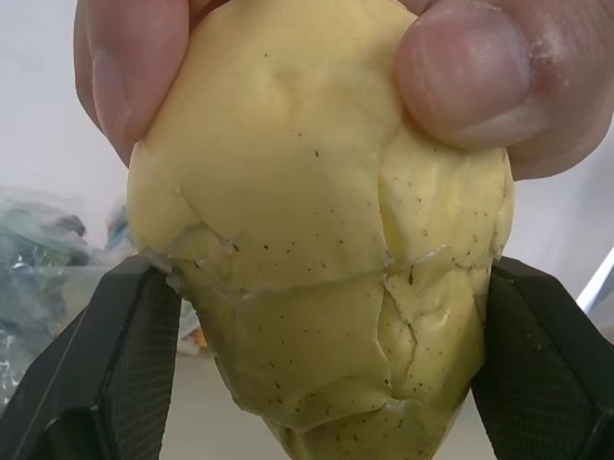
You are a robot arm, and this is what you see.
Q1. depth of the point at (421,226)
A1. 68mm

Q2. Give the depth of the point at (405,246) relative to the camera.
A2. 67mm

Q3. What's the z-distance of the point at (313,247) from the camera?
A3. 66mm

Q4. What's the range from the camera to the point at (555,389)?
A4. 69mm

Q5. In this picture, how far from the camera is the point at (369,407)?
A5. 76mm

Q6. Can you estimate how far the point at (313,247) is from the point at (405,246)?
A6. 12mm

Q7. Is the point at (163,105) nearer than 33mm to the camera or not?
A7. no

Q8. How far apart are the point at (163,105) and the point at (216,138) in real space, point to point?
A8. 14mm

